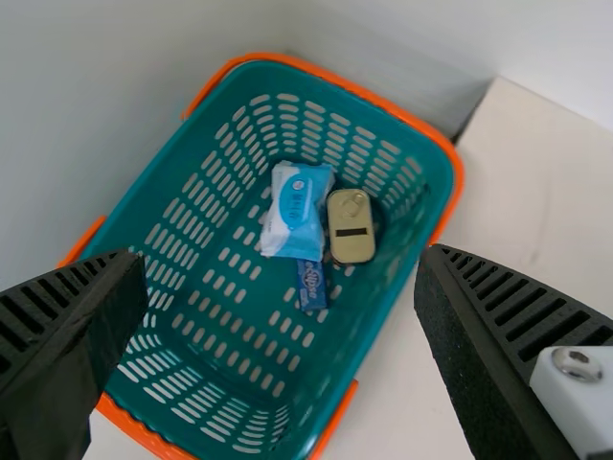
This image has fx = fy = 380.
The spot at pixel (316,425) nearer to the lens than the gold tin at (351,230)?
Yes.
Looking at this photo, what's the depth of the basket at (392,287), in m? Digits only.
0.321
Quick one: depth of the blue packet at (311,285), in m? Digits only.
0.496
